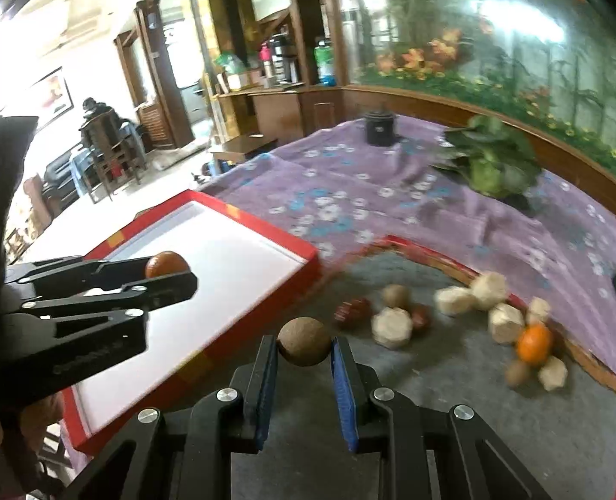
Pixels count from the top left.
### Need to know if the surface at x=222, y=369 is further from the camera than the surface at x=79, y=204. Yes or no?
No

### Next: the surface at x=391, y=327 or the surface at x=208, y=71, which is closer to the camera? Reply in plain English.
The surface at x=391, y=327 is nearer the lens.

### hey which is further back, the surface at x=138, y=170 or the surface at x=472, y=279
Reply in plain English.
The surface at x=138, y=170, it's more distant.

### please estimate depth for the surface at x=125, y=169
Answer in m. Reply in plain English.
Roughly 2.75 meters from the viewpoint.

### distance the surface at x=79, y=204 and the surface at x=222, y=369
Answer in m. Reply in plain English.
approx 4.10 meters

### How far do you reckon the surface at x=472, y=279 is from the surface at x=391, y=327, in m? Reply in plain English.
I get 0.10 meters.

